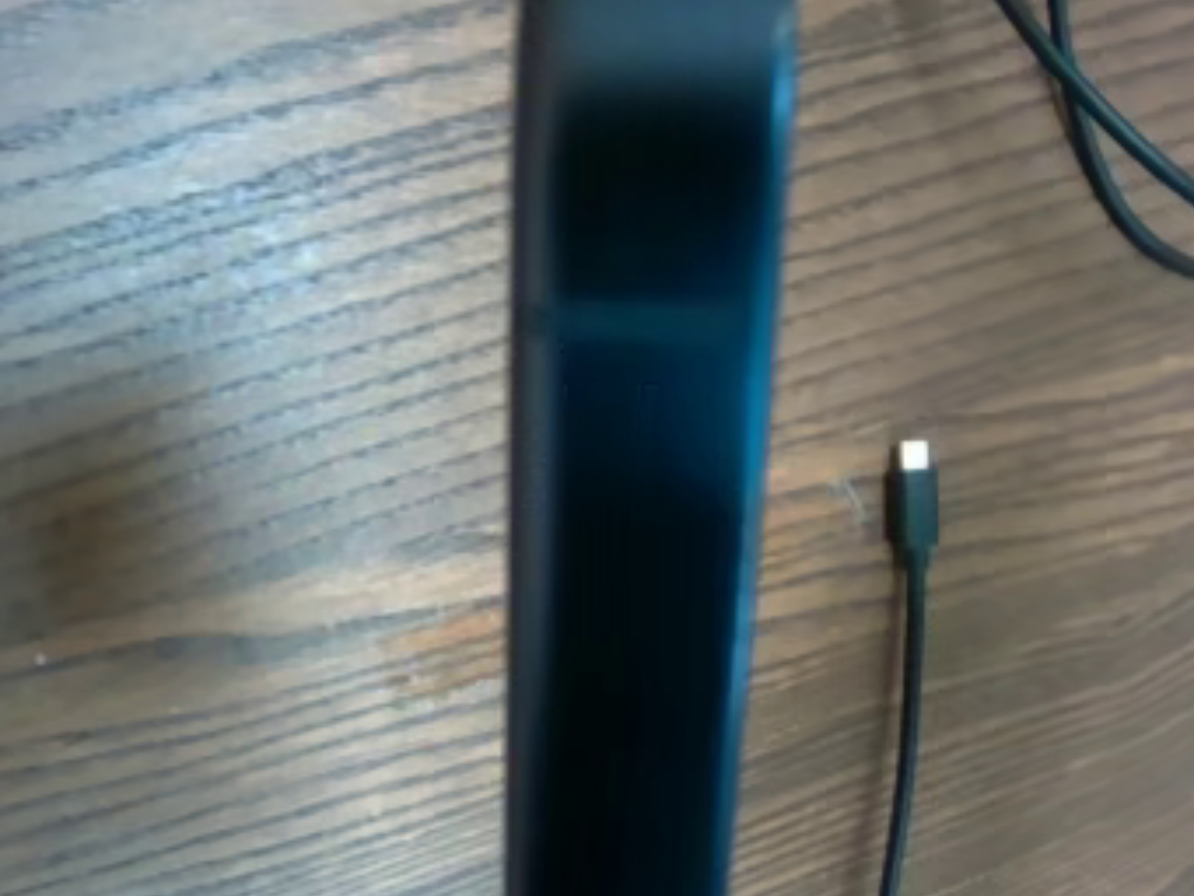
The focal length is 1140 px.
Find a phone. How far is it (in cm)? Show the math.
Position in the image: (639, 491)
Opposite edges: (509, 591), (751, 597)
Span in pixels = √((751 - 509)² + (597 - 591)²) = 242 px
Actual span ≈ 1.0 cm
Distance = focal length · actual span / span in pixels = 1140 · 1.0 / 242 = 4.7 cm
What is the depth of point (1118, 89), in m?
0.32
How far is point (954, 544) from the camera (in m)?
0.31
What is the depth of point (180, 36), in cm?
21.0
